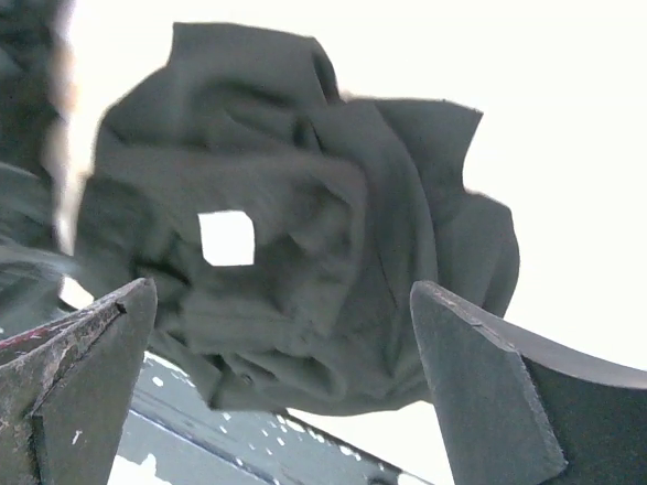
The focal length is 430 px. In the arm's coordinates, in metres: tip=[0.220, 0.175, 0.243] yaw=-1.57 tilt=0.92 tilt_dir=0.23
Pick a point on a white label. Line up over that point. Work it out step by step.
White label: pixel (226, 230)
Going straight down, the gripper lands at: (342, 258)
Error right in the image: about -0.076 m
Error up in the image: about 0.016 m
Image right, in the arm's axes = (cos(yaw), sin(yaw)) = (cos(-1.57), sin(-1.57)) = (0.001, -1.000)
Image up, in the arm's axes = (-sin(yaw), cos(yaw)) = (1.000, 0.001)
Move = error right * image right + error up * image up = -0.076 * (0.001, -1.000) + 0.016 * (1.000, 0.001) = (0.016, 0.076) m
Goal = tip + move = (0.220, 0.175) + (0.016, 0.076) = (0.236, 0.251) m
Length of the move = sqrt(0.016^2 + 0.076^2) = 0.078 m
Lined up to begin with (within 0.02 m)? 0.078 >= 0.02, so no
